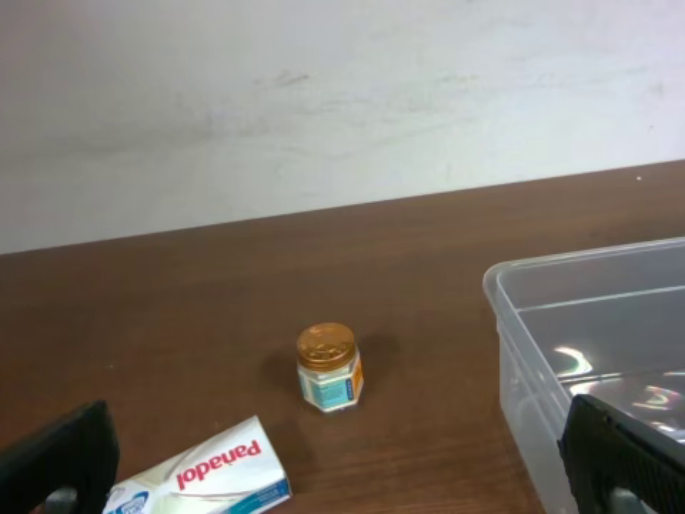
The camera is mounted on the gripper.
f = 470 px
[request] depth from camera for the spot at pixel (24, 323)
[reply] Looking through the camera, the spot at pixel (24, 323) is about 48.7 centimeters away.
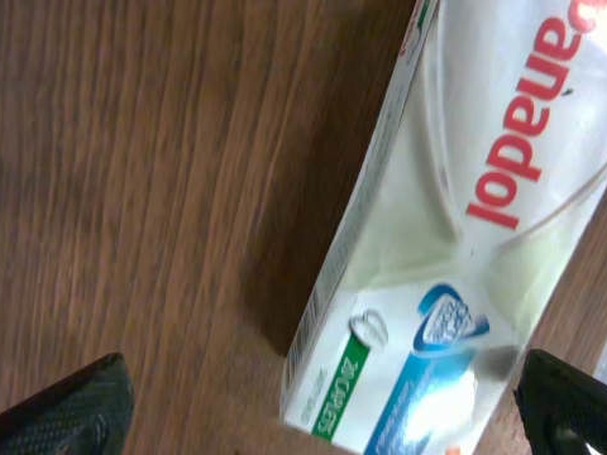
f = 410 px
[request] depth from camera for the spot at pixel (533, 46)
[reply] Looking through the camera, the spot at pixel (533, 46) is about 7.5 centimeters away.
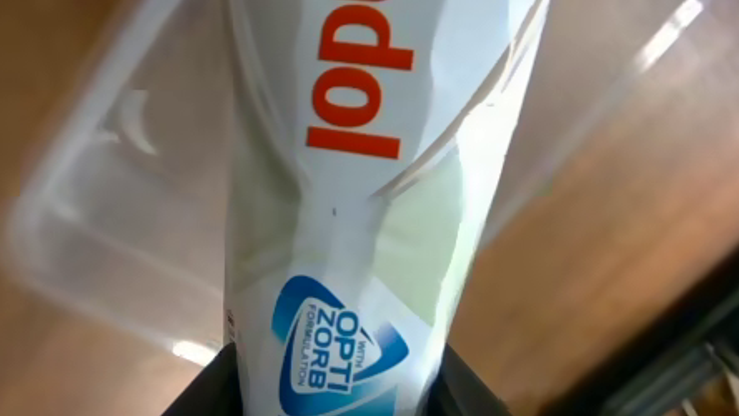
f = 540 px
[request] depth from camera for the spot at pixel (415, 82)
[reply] Looking through the camera, the spot at pixel (415, 82) is about 6.6 centimeters away.
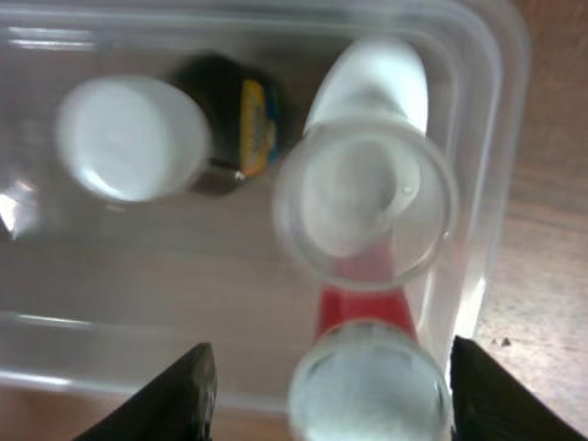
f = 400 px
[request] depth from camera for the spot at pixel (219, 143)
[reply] Looking through the camera, the spot at pixel (219, 143) is about 12.8 centimeters away.
